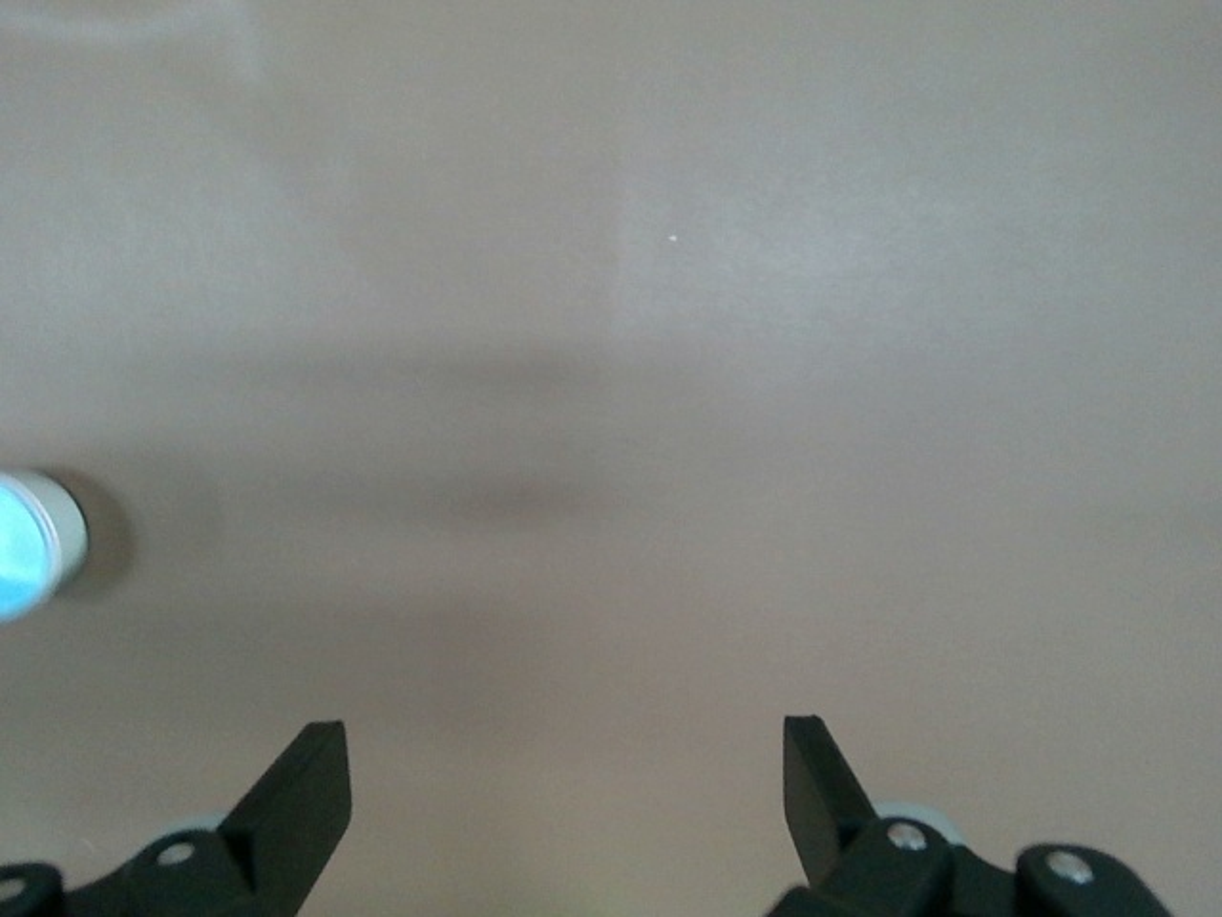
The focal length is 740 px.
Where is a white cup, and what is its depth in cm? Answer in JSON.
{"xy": [44, 535], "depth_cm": 58.9}
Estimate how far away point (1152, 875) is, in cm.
63.4
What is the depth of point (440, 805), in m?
0.68
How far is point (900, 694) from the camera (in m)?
0.62
